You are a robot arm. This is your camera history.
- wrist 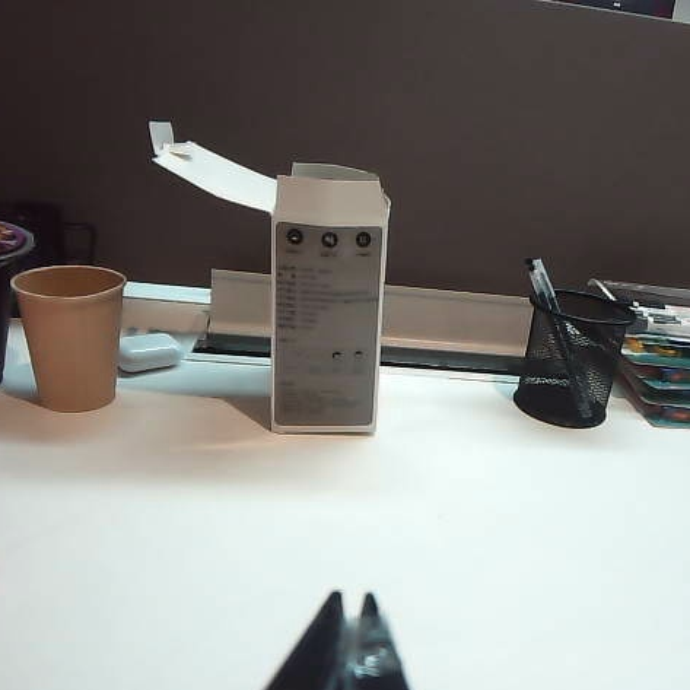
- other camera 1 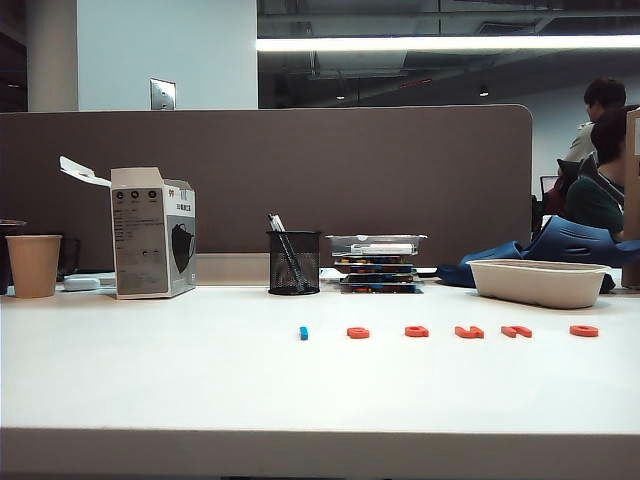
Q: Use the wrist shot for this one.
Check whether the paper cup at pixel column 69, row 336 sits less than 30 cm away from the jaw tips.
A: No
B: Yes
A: A: No
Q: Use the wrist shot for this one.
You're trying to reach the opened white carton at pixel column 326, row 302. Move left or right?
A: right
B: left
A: B: left
